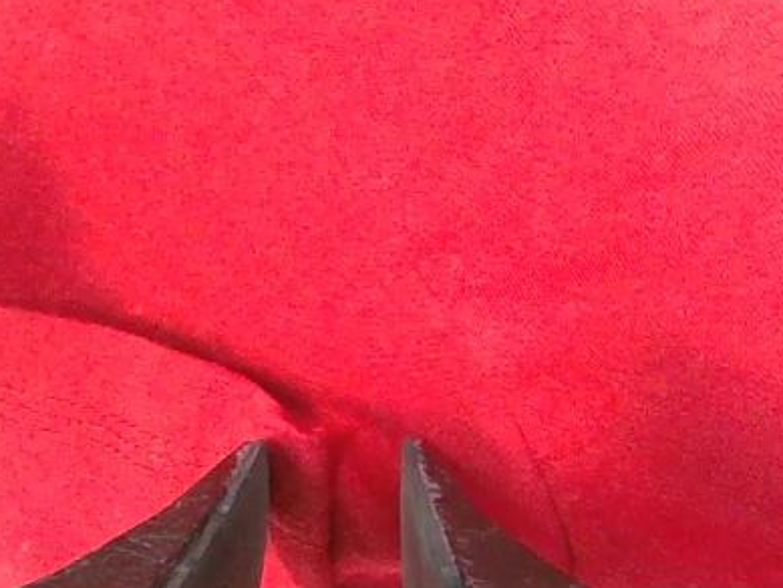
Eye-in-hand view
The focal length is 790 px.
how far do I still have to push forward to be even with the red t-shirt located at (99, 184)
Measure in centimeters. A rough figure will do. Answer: 5 cm.
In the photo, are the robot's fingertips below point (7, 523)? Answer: No.
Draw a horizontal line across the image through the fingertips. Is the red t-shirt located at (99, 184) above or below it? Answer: Above.
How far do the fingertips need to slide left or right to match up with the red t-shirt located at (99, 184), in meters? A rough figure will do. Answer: Left 0.05 m.
